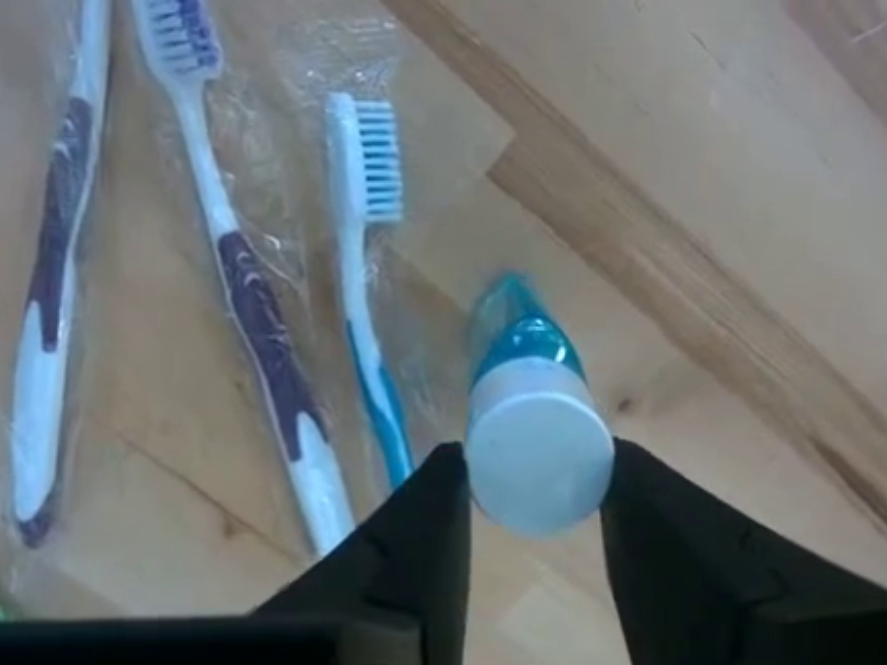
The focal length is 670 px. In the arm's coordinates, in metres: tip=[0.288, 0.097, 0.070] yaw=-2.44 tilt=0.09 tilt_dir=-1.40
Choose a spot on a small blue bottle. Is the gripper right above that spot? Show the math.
Small blue bottle: at (528, 419)
Where the gripper would land: (548, 477)
Error right in the picture ≈ -0.005 m
Error up in the picture ≈ 0.013 m
Picture right, in the arm's axes = (cos(yaw), sin(yaw)) = (cos(-2.44), sin(-2.44)) = (-0.764, -0.645)
Picture up, in the arm's axes = (-sin(yaw), cos(yaw)) = (0.645, -0.764)
Move = error right · picture right + error up · picture up = -0.005 · (-0.764, -0.645) + 0.013 · (0.645, -0.764) = (0.012, -0.007) m
Goal = tip + move = (0.288, 0.097) + (0.012, -0.007) = (0.300, 0.090) m
Distance to move = √(0.012² + (-0.007)²) = 0.014 m
Lined up (within 0.02 m)? 0.014 < 0.02, so yes
